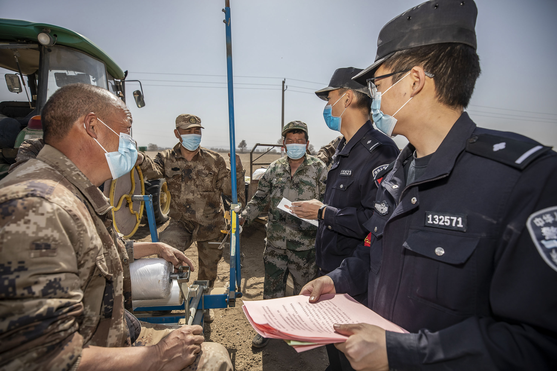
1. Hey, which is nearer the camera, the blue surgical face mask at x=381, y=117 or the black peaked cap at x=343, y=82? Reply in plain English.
Of the blue surgical face mask at x=381, y=117 and the black peaked cap at x=343, y=82, the camera is closer to the blue surgical face mask.
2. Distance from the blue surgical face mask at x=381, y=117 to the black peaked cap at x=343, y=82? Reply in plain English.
The distance from the black peaked cap at x=343, y=82 to the blue surgical face mask at x=381, y=117 is 17 inches.
